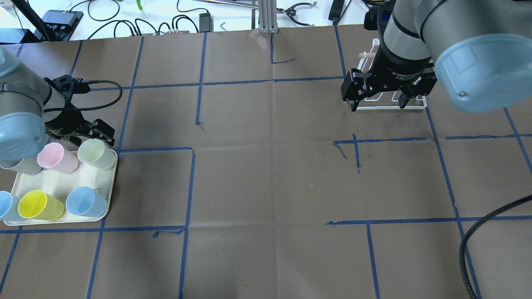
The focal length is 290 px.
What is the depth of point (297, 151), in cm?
86.9
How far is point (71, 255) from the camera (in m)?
0.779
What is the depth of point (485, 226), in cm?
75.0
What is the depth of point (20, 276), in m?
0.767
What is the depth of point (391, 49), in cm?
39.7
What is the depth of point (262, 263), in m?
0.747
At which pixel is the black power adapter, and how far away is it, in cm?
(205, 20), 121.7 cm
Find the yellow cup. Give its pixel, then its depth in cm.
(37, 204), 80.7 cm
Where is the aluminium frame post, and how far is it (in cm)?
(268, 24), 103.2 cm
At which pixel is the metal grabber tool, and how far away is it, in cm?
(291, 11), 120.6 cm
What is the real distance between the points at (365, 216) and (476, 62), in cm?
60.0
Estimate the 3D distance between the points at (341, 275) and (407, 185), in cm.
30.7
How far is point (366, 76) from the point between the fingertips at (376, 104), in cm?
10.8
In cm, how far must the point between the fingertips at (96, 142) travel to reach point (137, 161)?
14.4
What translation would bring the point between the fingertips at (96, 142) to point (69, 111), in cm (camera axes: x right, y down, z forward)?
2.4, -6.4, -13.8
